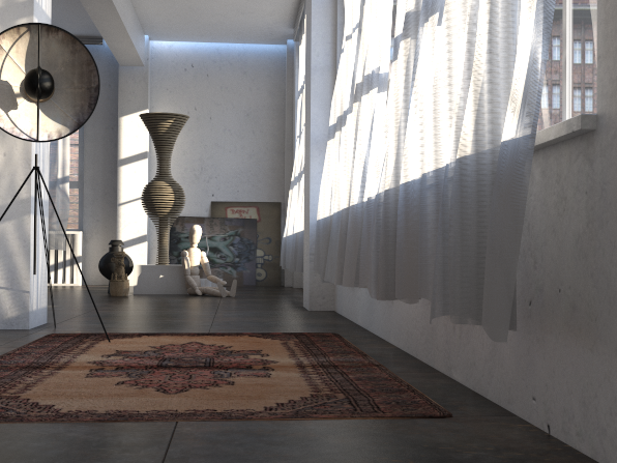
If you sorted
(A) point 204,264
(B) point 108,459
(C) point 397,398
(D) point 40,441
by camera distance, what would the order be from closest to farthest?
(B) point 108,459
(D) point 40,441
(C) point 397,398
(A) point 204,264

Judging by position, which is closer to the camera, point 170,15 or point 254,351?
point 254,351

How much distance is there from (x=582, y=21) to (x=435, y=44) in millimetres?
1358

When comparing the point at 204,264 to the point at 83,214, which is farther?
the point at 83,214

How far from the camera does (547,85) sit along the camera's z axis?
3.00 m

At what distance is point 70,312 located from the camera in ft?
26.1

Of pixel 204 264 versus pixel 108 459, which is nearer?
pixel 108 459

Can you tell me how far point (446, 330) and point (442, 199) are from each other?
1.11 metres

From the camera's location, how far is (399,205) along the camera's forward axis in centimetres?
384

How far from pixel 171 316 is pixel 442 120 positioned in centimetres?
469

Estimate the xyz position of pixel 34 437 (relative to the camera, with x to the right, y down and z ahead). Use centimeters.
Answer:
(-75, 56, 252)

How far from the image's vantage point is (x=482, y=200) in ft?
8.67

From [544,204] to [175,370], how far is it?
191 cm

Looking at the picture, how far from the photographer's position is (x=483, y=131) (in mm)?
2663

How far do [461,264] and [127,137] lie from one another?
1256 cm

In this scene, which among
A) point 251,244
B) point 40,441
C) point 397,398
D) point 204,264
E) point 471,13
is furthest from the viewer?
point 251,244

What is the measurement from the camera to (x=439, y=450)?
93.5 inches

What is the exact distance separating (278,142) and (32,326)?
30.7 ft

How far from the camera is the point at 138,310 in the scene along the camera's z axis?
8.30m

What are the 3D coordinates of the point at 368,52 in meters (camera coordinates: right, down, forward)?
(0.36, -1.09, 5.58)

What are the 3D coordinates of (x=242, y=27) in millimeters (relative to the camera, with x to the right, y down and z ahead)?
(-1002, -3104, 14008)

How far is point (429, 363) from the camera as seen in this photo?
13.9 feet

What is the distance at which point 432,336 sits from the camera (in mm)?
4173
